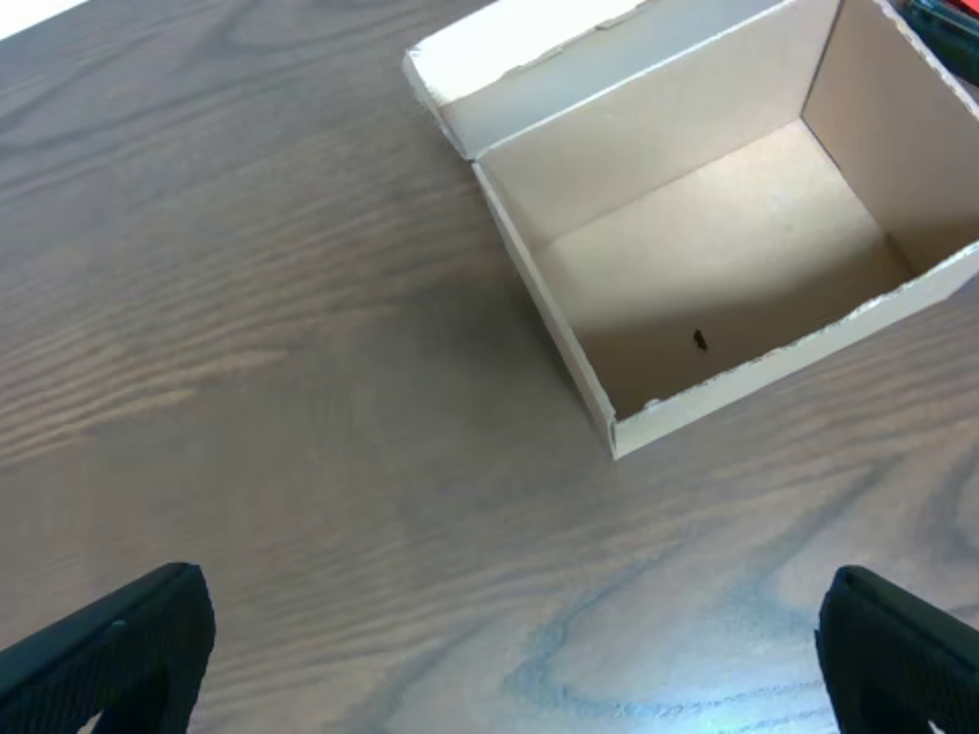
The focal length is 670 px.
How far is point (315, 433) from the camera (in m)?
0.384
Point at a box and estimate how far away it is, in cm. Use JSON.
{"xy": [759, 184], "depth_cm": 37.6}
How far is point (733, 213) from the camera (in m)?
0.374
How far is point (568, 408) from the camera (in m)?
0.361
